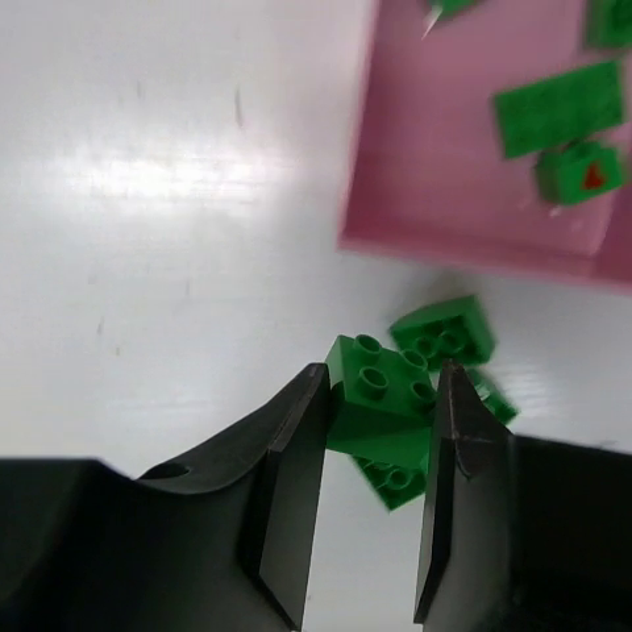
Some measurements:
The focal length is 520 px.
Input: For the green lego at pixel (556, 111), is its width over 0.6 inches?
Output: yep
